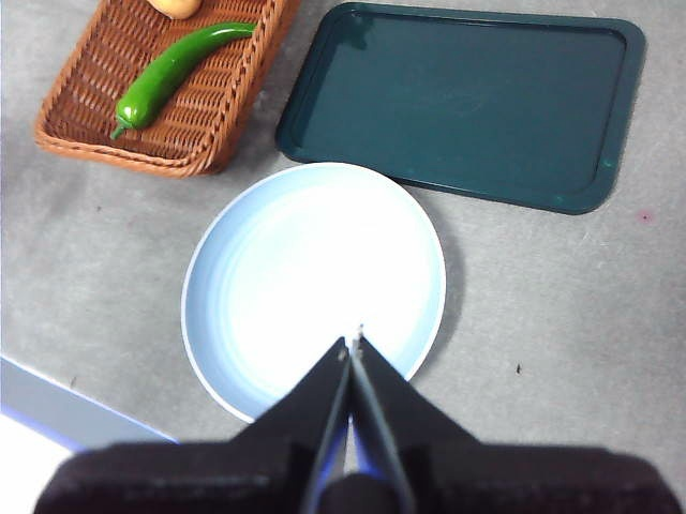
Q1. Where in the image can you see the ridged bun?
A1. This photo doesn't show any ridged bun.

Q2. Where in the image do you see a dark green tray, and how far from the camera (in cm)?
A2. (461, 101), 38.5 cm

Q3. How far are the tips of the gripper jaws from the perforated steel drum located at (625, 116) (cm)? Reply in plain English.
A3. I don't see the perforated steel drum anywhere in the frame.

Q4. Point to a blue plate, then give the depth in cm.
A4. (311, 278), 37.4 cm

